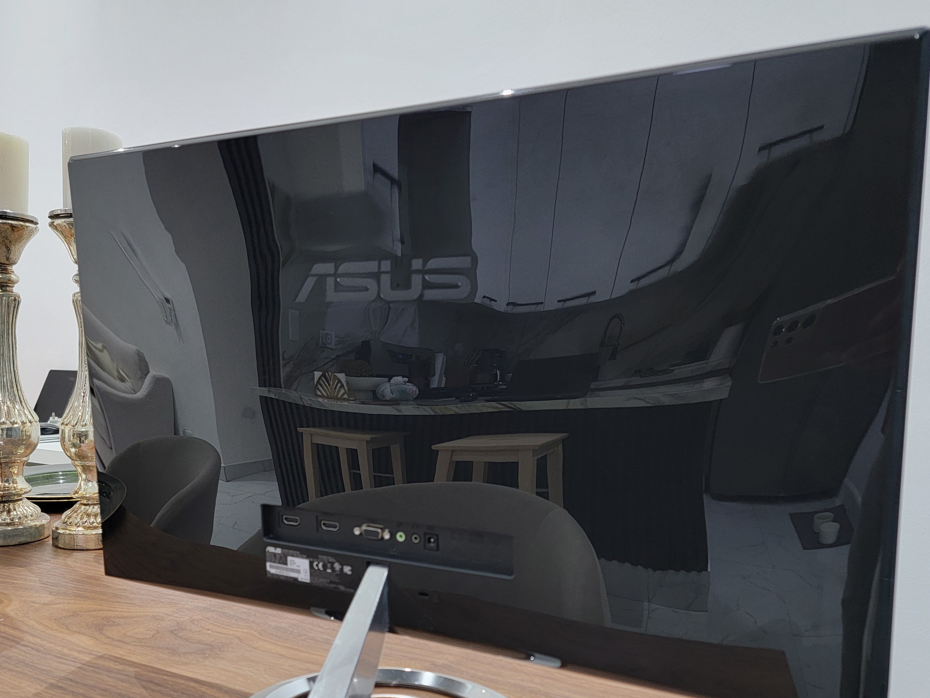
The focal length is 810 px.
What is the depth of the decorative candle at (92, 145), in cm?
113.8
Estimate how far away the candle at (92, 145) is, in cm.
113.8
